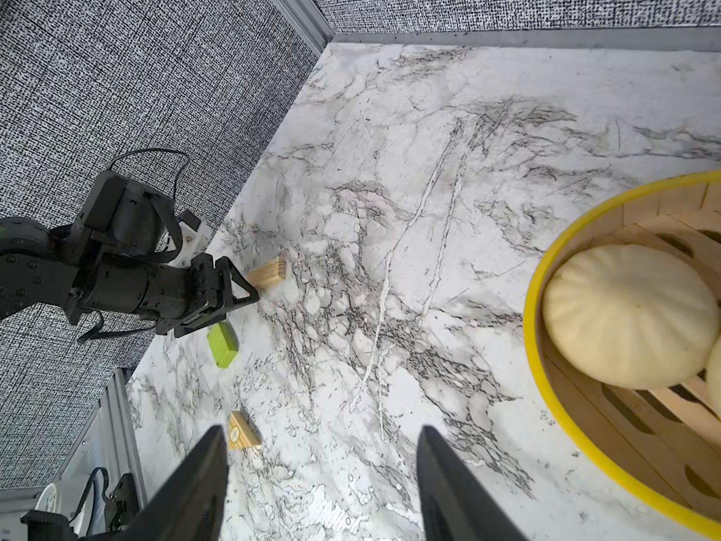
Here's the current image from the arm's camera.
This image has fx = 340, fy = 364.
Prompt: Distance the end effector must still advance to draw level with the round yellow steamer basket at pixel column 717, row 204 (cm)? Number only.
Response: 12.0

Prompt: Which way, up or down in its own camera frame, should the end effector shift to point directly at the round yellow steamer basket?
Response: up

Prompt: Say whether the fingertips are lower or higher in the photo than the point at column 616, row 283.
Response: lower

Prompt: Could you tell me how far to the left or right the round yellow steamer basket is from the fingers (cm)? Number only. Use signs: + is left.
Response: -22.8

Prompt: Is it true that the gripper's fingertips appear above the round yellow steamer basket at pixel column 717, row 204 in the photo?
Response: no

